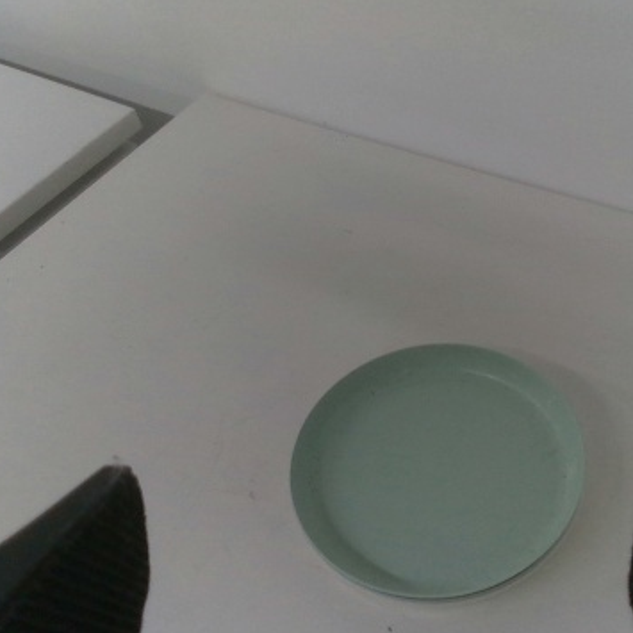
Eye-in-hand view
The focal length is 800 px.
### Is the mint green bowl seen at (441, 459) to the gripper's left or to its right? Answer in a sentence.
Relative to my fingers, the mint green bowl is on my right.

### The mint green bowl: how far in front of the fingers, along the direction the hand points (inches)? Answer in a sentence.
The forward distance from the fingertips along the gripper's pointing direction to the mint green bowl is 14.2 in.

